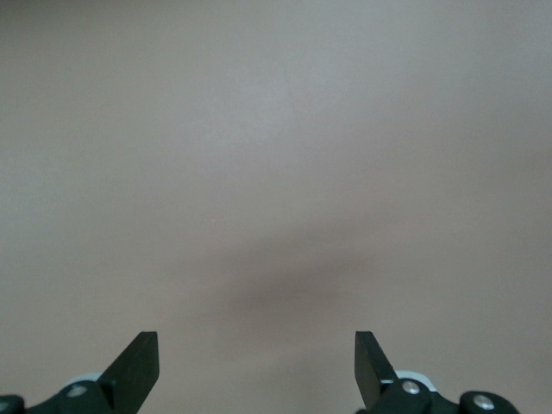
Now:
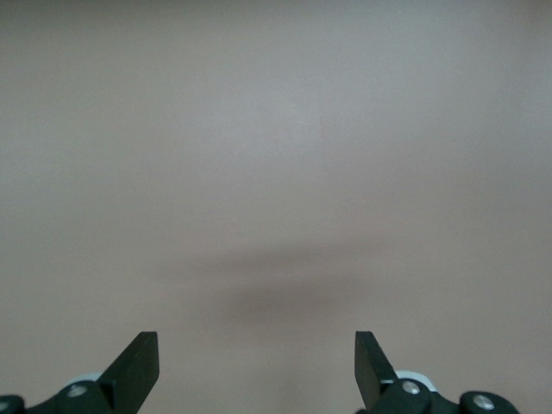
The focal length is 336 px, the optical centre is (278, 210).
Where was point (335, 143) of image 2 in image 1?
[308, 117]
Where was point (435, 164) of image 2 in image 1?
[427, 120]
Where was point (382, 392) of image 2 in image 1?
on the gripper
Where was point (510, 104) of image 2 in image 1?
[501, 35]
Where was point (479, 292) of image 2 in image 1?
[500, 255]
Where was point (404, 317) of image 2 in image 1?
[420, 297]
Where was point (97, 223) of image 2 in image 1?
[65, 254]
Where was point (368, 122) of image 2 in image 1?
[342, 87]
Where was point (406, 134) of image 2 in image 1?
[387, 92]
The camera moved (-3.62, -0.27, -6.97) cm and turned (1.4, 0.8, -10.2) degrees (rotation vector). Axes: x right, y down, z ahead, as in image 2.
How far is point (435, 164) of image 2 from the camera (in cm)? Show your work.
In image 1: (427, 120)
Lens distortion: small
Without the rotation = (427, 120) rotated by (-1.4, -0.8, 10.2) degrees = (433, 156)
Shift in y = 156 - 164 = -8 px, too small to triangulate
Depth ≈ 59.3 cm
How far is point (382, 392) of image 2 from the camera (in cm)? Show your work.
In image 1: it moves with the camera, so can't triangulate
Depth ≈ 11.2 cm
